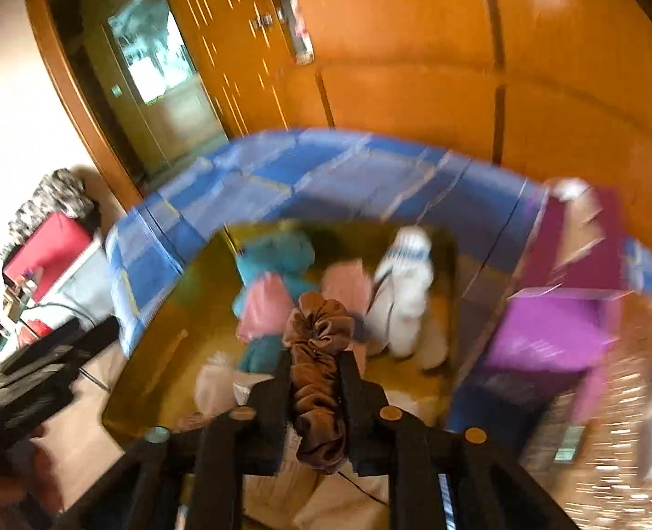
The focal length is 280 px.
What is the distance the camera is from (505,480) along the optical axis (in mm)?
45

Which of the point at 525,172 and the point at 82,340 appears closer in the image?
the point at 82,340

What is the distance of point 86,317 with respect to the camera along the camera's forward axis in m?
1.056

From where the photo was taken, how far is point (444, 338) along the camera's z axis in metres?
0.204

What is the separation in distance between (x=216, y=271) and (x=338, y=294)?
0.178 meters

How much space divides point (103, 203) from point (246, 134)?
3.188ft

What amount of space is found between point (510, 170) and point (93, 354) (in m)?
0.547

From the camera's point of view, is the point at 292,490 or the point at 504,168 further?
the point at 504,168

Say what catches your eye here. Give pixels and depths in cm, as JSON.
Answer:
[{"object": "tray", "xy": [156, 330], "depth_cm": 25.4}, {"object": "brown scrunchie", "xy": [318, 363], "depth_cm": 10.9}]

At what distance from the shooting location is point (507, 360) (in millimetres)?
137

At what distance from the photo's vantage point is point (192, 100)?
269.4 centimetres

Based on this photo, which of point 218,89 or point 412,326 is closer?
point 412,326

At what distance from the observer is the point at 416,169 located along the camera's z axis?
40.3 cm

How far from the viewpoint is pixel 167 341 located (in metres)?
0.268

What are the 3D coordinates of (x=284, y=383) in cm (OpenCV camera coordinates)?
(-1.4, 4.1, 9.2)

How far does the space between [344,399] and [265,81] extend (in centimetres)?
146.6

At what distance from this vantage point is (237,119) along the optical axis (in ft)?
5.094

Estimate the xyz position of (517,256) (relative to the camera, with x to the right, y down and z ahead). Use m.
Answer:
(0.205, -0.012, 0.254)
